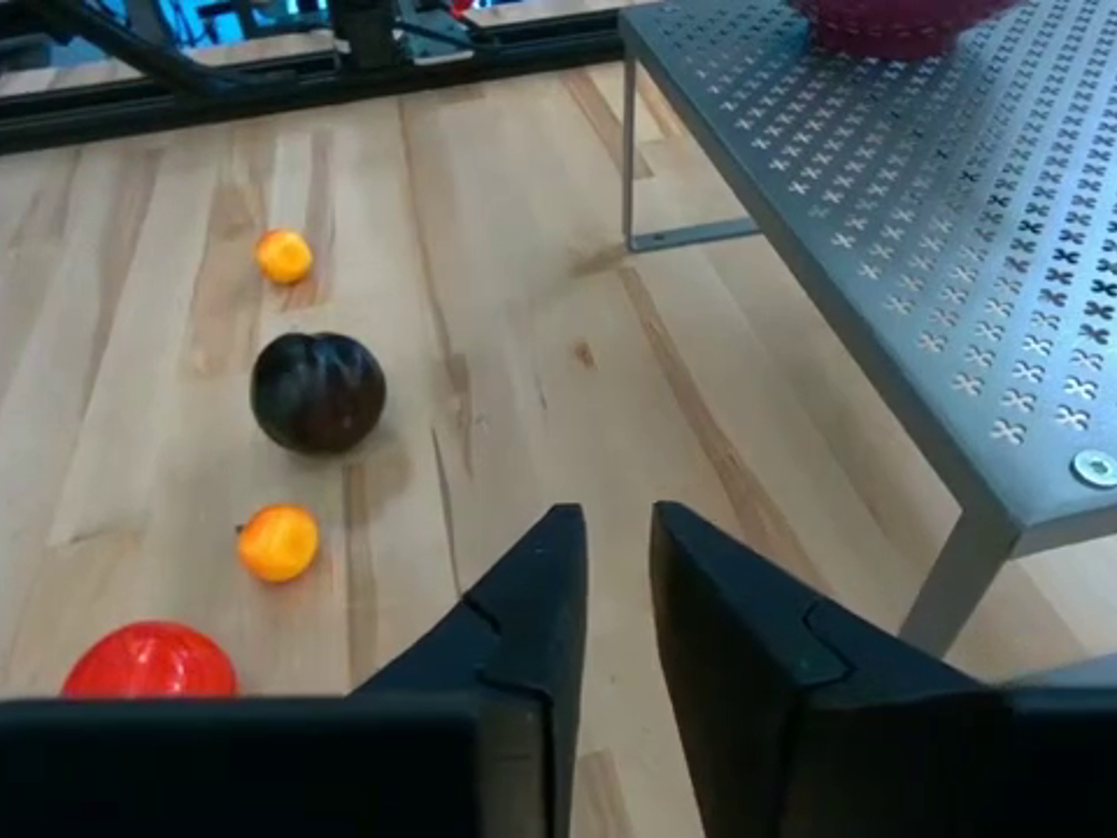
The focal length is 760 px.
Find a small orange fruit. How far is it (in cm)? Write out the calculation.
Location: (278, 536)
Opposite edges: (238, 543), (317, 543)
Apparent span = 317 - 238 = 79 px
Real span ≈ 3.1 cm
Depth = focal length × real span / apparent span = 760 × 3.1 / 79 = 29.8 cm
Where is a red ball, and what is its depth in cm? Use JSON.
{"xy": [154, 662], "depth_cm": 24.7}
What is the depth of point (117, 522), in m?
0.342
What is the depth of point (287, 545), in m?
0.303
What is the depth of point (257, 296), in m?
0.459
